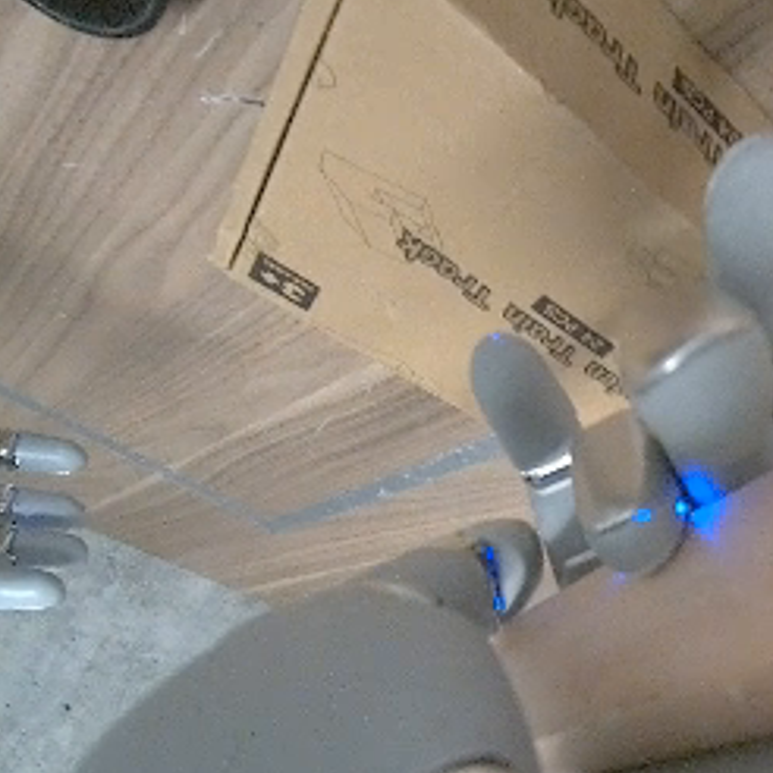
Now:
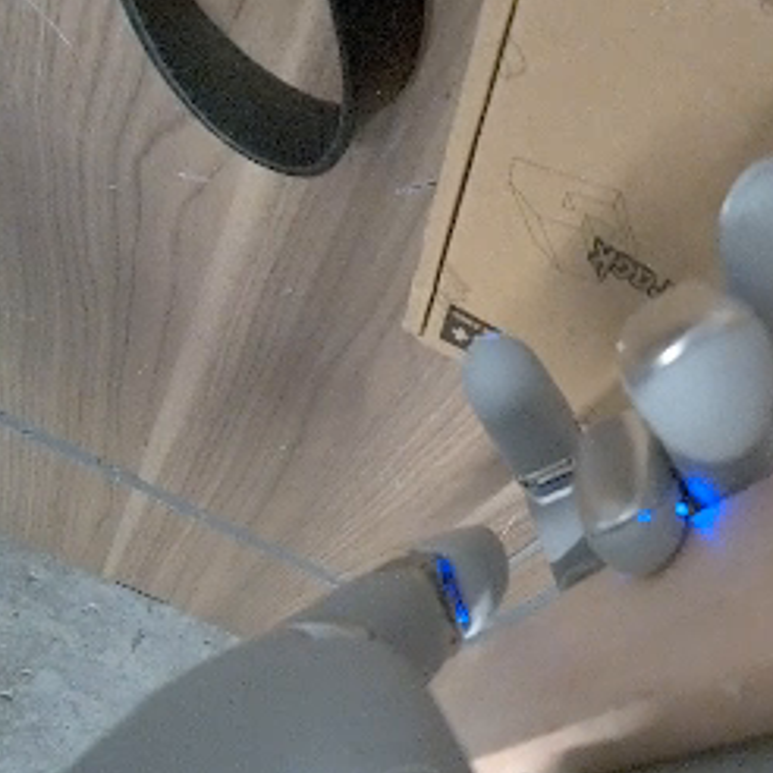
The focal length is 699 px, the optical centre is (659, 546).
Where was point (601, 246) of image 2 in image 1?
[409, 237]
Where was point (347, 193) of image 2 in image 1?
[146, 83]
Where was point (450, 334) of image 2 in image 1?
[260, 276]
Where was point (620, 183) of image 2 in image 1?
[426, 192]
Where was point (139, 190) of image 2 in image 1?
out of view
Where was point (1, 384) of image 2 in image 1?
out of view
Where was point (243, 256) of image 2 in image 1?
[14, 118]
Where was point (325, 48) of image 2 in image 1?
out of view
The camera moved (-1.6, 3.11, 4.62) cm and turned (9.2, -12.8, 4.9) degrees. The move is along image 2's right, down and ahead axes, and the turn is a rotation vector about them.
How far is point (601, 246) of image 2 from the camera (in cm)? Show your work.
Match in image 1: (409, 237)
Lens distortion: small, but non-square pixels can throw off triangulation
Estimated depth ≈ 20.0 cm
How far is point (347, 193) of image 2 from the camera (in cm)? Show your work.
Match in image 1: (146, 83)
Lens distortion: small, but non-square pixels can throw off triangulation
Estimated depth ≈ 27.9 cm
